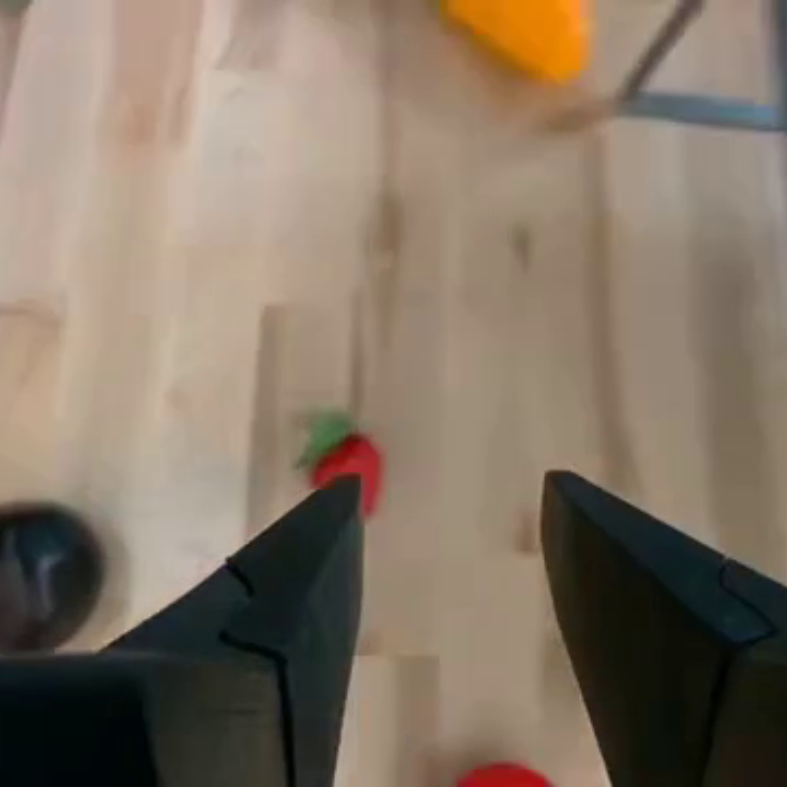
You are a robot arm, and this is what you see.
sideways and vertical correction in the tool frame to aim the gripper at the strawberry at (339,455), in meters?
left by 0.036 m; down by 0.075 m
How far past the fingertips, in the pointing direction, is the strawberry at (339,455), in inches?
6.9 in
